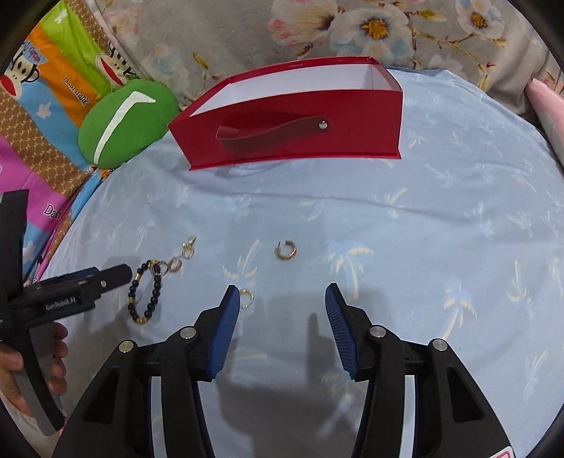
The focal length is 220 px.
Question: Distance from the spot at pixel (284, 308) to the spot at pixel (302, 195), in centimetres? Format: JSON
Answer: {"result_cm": 12.2}

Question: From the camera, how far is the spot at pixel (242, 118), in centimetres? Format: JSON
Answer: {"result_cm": 24.5}

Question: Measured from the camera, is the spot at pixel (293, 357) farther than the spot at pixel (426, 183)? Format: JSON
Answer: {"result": false}

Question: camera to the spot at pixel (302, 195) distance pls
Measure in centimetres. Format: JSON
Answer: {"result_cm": 23.0}

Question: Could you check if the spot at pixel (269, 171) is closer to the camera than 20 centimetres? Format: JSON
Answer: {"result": false}

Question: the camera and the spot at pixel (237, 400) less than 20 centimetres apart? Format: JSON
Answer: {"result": true}

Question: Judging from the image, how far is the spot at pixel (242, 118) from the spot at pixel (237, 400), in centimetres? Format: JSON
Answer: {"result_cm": 29.4}

